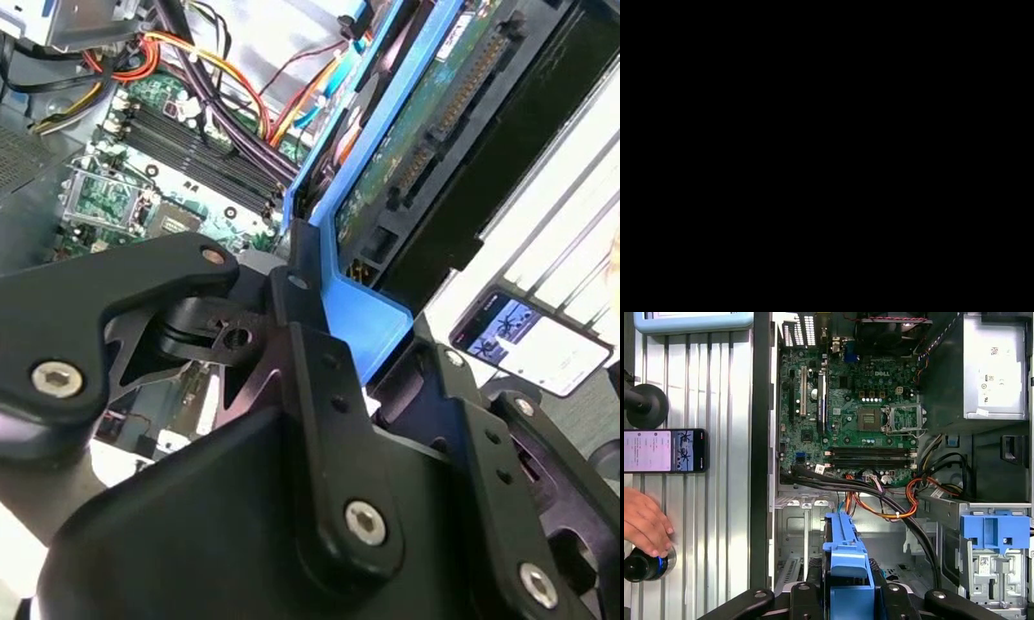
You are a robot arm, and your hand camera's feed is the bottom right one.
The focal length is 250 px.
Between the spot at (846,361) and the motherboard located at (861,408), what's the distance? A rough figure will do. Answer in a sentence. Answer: In the real scene, the spot at (846,361) and the motherboard located at (861,408) are separated by 9 cm, point to point.
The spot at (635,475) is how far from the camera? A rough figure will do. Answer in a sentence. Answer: The distance from the camera to the spot at (635,475) is 46 cm.
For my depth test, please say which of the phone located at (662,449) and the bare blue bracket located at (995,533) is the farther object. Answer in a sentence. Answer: Comparing the phone located at (662,449) with the bare blue bracket located at (995,533), the object at greater depth is the phone.
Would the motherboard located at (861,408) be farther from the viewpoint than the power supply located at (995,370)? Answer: yes
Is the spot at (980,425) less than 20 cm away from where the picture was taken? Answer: no
